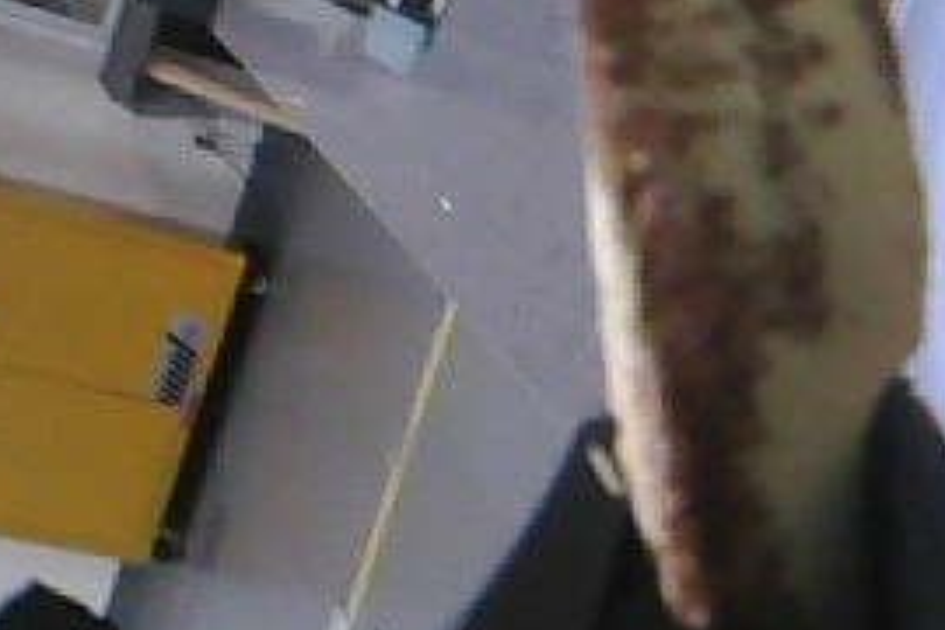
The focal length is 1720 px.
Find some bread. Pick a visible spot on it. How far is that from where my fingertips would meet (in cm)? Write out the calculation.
Where the fingertips would meet: pixel (772, 540), depth ≈ 11.7 cm
Bread: pixel (750, 169), depth ≈ 9.4 cm
Ahead = object depth - fingertip depth = 9.4 - 11.7 = -2.3 cm
Right of the fingertips ≈ -0.2 cm
Down from the fingertips ≈ -2.6 cm
Straight-line distance = √(ahead² + right² + down²) = √((-2.3)² + (-0.2)² + (-2.6)²) = 3.5 cm
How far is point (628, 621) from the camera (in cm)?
8.6
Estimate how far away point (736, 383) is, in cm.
9.2
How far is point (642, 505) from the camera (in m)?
0.09
